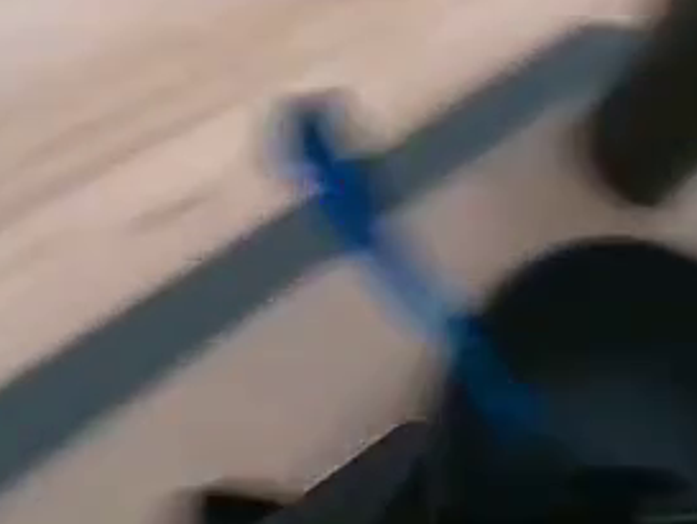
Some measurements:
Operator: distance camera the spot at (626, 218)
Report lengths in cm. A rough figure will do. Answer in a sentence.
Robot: The z-distance from the camera to the spot at (626, 218) is 33 cm.
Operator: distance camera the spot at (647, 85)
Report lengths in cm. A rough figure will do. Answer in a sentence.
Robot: The z-distance from the camera to the spot at (647, 85) is 30 cm.
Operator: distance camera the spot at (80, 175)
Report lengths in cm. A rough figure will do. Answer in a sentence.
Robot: The z-distance from the camera to the spot at (80, 175) is 29 cm.
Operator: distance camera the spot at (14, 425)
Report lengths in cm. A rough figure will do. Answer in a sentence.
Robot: The z-distance from the camera to the spot at (14, 425) is 25 cm.
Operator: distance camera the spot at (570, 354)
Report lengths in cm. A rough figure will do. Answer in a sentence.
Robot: The z-distance from the camera to the spot at (570, 354) is 26 cm.
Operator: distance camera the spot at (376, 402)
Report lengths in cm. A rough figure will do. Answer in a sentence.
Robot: The z-distance from the camera to the spot at (376, 402) is 27 cm.
